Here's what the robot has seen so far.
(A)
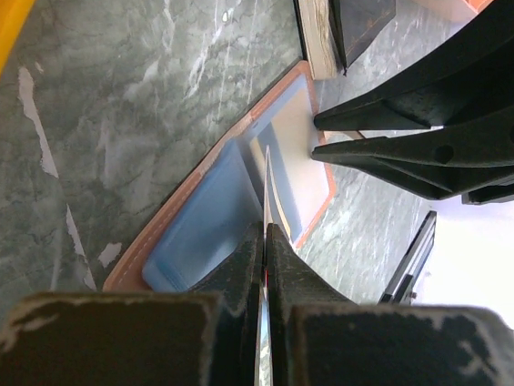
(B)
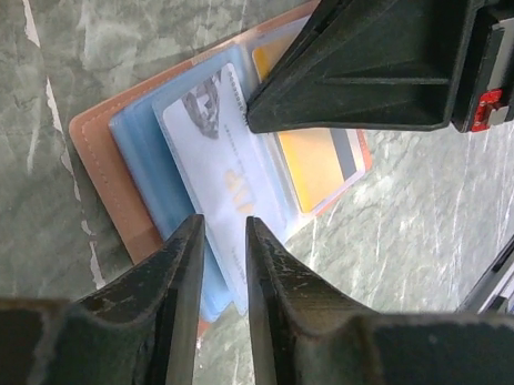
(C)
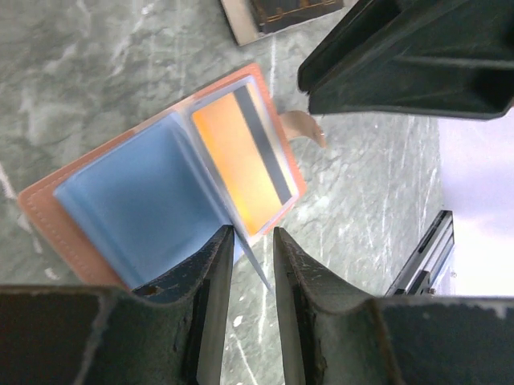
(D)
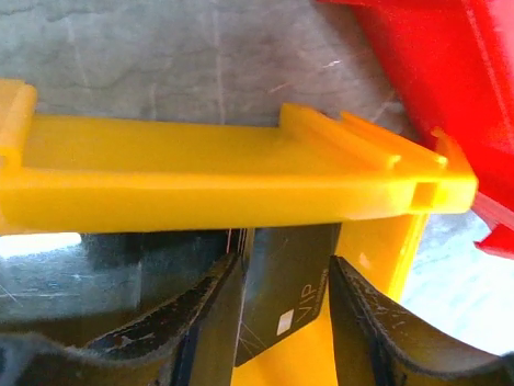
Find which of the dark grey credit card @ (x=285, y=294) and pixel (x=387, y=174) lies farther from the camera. dark grey credit card @ (x=285, y=294)
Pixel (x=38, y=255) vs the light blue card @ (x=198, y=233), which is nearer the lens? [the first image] pixel (x=38, y=255)
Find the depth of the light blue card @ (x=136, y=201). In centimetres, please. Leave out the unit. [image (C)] 15
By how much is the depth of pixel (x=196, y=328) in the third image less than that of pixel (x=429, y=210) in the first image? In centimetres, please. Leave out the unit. 58
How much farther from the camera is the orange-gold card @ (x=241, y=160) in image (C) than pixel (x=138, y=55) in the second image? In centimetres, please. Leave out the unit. 4
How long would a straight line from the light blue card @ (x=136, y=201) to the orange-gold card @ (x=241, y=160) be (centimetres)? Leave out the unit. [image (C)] 7
